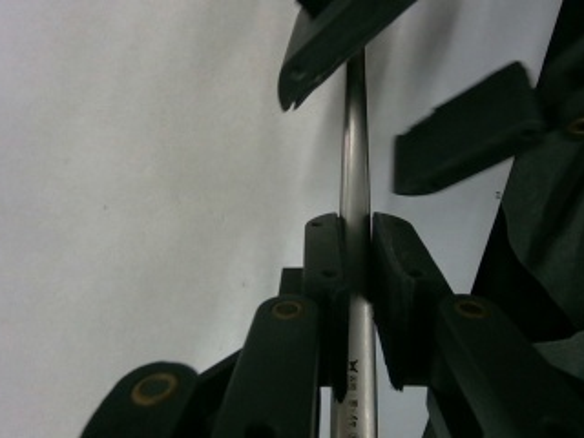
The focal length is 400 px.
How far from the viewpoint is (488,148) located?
9.3cm

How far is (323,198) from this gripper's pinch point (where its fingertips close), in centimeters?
4.1

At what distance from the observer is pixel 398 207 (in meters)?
0.152

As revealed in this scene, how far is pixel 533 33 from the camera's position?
0.151 meters

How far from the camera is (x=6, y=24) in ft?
0.462

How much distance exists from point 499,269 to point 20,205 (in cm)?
21.9

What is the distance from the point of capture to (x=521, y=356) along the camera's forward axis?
2.05 inches

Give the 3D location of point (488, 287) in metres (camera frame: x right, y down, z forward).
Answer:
(0.107, 0.037, 0.207)

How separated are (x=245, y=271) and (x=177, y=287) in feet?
0.082

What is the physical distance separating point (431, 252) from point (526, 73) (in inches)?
3.11

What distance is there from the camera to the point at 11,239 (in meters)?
0.145

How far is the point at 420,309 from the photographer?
2.66 inches

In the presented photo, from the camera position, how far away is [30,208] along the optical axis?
0.145 m

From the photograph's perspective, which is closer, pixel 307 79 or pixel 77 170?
pixel 307 79

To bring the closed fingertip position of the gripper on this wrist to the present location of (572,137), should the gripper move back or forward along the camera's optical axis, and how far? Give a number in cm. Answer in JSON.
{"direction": "back", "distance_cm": 2.3}

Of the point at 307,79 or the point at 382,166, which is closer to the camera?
the point at 307,79

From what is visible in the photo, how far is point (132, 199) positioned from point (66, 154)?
0.027 m

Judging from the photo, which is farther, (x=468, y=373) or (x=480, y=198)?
(x=480, y=198)

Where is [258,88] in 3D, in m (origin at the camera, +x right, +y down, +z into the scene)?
(-0.012, -0.048, 0.147)

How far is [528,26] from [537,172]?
0.082 meters

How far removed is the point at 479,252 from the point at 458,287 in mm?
16

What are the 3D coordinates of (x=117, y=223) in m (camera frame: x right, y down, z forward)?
(-0.062, 0.002, 0.147)

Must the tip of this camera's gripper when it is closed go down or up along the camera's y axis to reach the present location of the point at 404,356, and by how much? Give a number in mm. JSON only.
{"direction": "down", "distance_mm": 17}

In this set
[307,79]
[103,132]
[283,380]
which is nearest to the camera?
[283,380]

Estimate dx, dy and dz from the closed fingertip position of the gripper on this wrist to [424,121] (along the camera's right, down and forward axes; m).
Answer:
(0.020, -0.036, 0.001)

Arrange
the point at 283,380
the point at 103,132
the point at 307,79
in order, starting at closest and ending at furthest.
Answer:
1. the point at 283,380
2. the point at 307,79
3. the point at 103,132

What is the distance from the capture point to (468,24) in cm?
15.0
